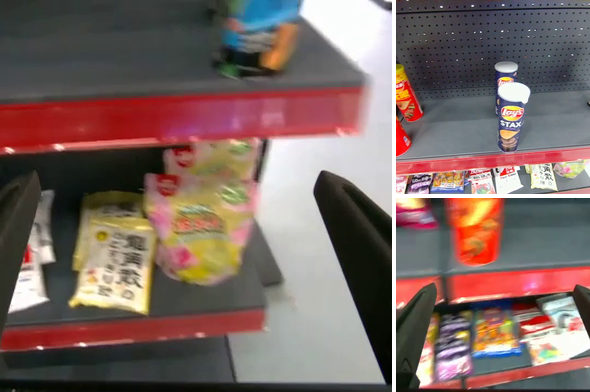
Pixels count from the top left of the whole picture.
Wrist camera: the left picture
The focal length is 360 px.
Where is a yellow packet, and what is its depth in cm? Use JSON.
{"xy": [117, 262], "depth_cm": 66.0}
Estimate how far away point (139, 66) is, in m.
0.332
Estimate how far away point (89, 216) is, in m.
0.742
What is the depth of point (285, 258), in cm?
129.5
